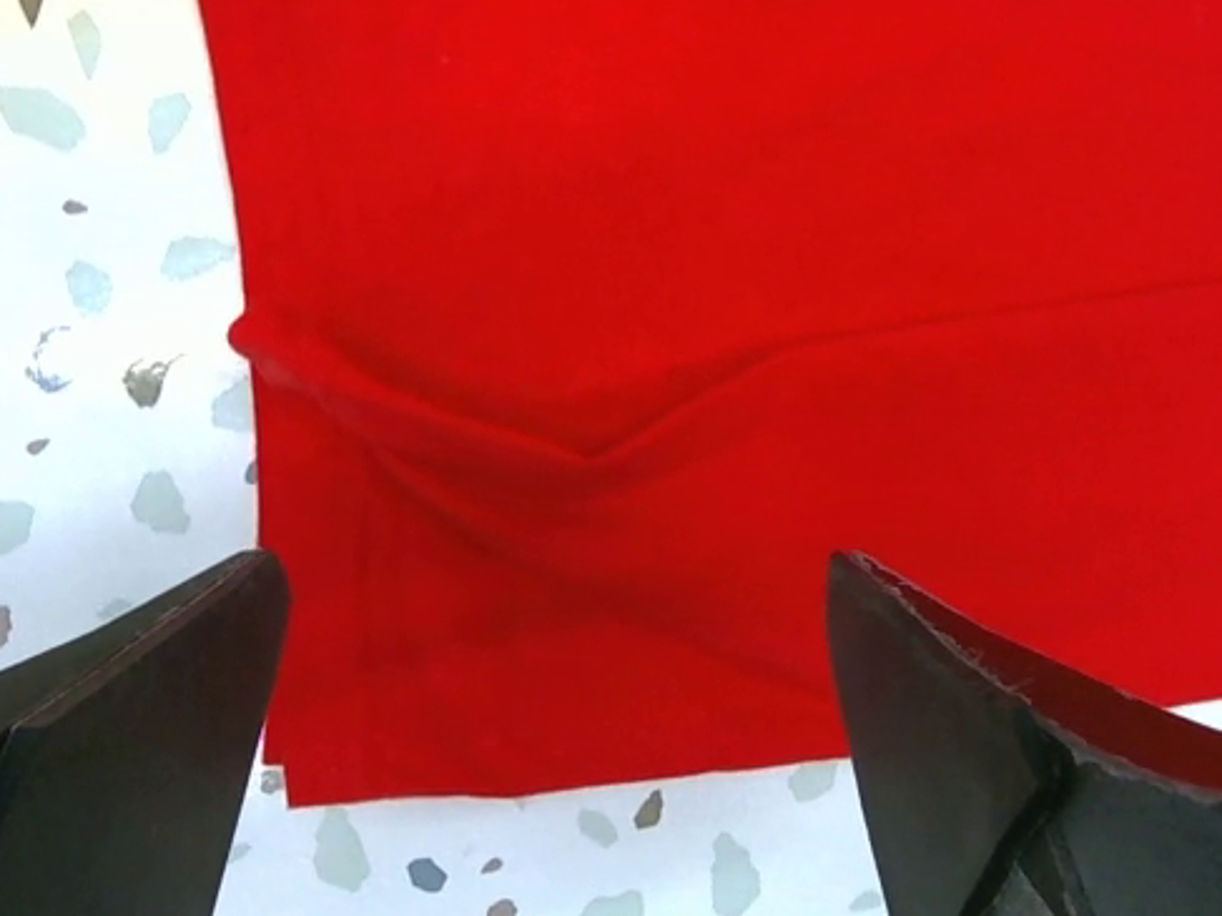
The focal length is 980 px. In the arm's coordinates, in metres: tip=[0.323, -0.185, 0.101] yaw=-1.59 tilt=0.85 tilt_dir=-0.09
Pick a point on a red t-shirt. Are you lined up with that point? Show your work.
Red t-shirt: at (791, 179)
Where the gripper would land if lowered vertically: (537, 523)
Offset right in the image ≈ 0.062 m
Offset up in the image ≈ 0.082 m
Image right, in the arm's axes = (cos(yaw), sin(yaw)) = (cos(-1.59), sin(-1.59)) = (-0.019, -1.000)
Image up, in the arm's axes = (-sin(yaw), cos(yaw)) = (1.000, -0.019)
Move = offset right * image right + offset up * image up = 0.062 * (-0.019, -1.000) + 0.082 * (1.000, -0.019) = (0.081, -0.064) m
Goal = tip + move = (0.323, -0.185) + (0.081, -0.064) = (0.404, -0.249) m
Length of the move = sqrt(0.081^2 + (-0.064)^2) = 0.103 m
Lined up (within 0.02 m)? 0.103 >= 0.02, so no
